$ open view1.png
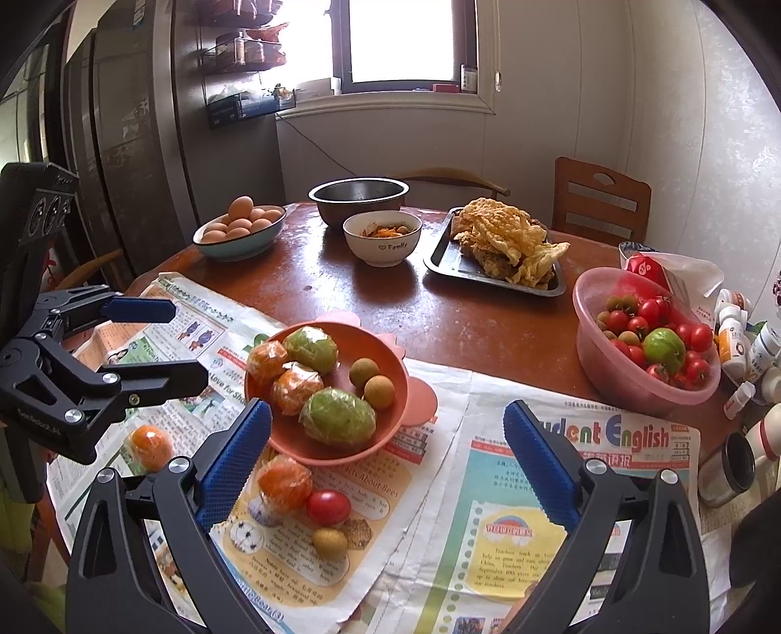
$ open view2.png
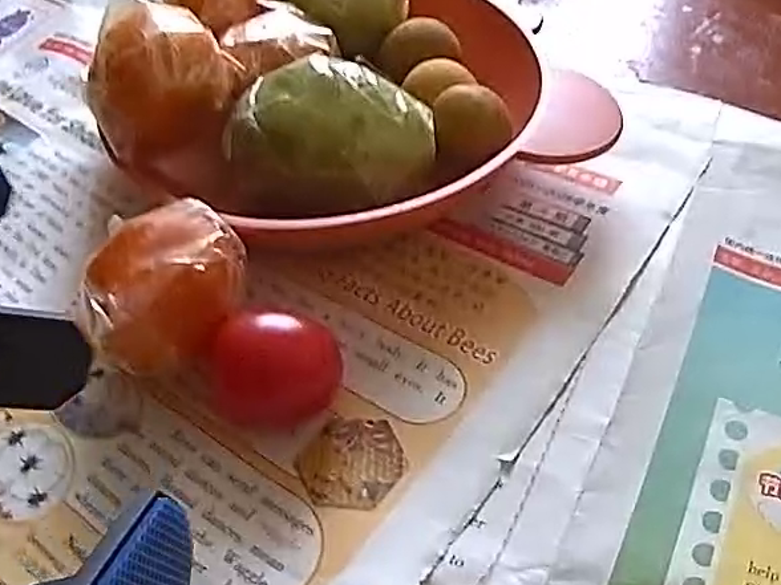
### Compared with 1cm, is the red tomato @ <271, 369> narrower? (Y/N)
N

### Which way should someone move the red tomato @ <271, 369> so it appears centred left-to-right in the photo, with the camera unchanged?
right

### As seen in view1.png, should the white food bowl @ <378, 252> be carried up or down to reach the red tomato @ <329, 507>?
down

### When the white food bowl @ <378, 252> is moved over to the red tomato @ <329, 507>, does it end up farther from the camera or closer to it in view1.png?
closer

